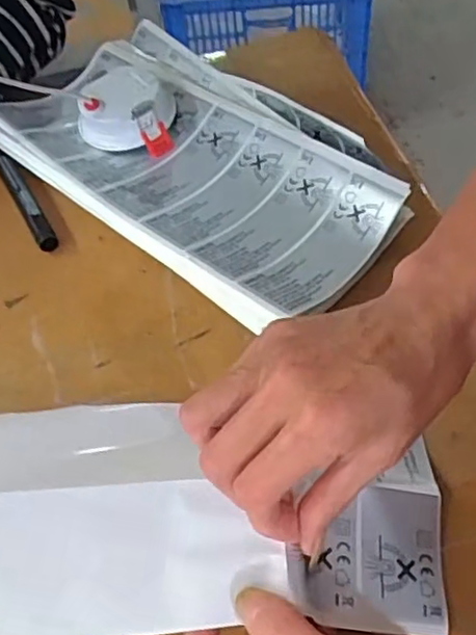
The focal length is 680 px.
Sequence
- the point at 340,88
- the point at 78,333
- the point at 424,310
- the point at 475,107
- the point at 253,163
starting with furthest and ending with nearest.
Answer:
the point at 475,107 → the point at 340,88 → the point at 253,163 → the point at 78,333 → the point at 424,310

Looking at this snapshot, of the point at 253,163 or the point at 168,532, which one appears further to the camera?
the point at 253,163

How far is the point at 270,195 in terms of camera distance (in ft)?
1.492

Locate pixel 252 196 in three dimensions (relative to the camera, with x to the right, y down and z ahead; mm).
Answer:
(10, -82, 460)

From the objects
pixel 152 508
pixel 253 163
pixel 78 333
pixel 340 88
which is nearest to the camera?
pixel 152 508

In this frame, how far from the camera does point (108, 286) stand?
1.497 feet

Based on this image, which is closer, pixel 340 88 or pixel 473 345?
pixel 473 345

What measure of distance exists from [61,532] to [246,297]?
16.1cm

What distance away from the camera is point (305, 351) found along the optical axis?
0.885 ft

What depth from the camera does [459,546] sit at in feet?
1.059

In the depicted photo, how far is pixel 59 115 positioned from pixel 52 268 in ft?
0.434

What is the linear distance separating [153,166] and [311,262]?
14.7 cm

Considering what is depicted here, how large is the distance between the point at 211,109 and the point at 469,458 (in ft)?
1.009

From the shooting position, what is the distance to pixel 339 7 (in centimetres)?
154.0

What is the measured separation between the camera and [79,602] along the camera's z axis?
289 mm

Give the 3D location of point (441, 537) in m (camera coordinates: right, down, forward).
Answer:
(0.099, 0.108, 0.326)

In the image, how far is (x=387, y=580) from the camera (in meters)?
0.308

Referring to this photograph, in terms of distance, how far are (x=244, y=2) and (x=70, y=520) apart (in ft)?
4.738

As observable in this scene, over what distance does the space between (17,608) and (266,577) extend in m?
0.104

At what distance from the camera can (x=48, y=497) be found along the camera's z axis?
0.312 meters

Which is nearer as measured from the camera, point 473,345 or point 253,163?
point 473,345

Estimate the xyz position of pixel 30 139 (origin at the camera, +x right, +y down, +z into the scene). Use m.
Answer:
(-0.148, -0.128, 0.496)

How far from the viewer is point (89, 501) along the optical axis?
312 mm
